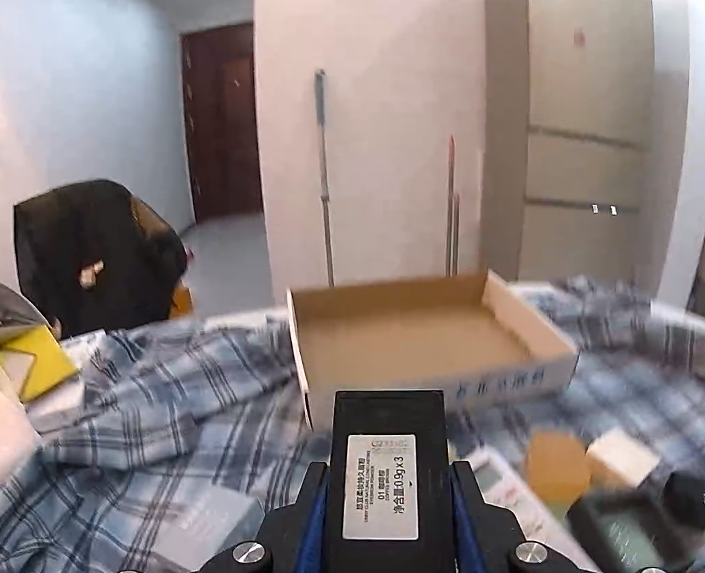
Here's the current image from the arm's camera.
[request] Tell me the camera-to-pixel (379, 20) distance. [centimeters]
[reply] 147.7 cm
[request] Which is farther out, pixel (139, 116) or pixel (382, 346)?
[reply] pixel (139, 116)
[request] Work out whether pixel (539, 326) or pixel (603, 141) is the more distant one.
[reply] pixel (603, 141)
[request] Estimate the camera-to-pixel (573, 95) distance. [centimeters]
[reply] 114.6 cm
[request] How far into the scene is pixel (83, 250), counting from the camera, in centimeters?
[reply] 124.4 cm
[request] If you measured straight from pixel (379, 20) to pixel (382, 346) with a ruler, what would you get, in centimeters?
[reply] 158.4 cm
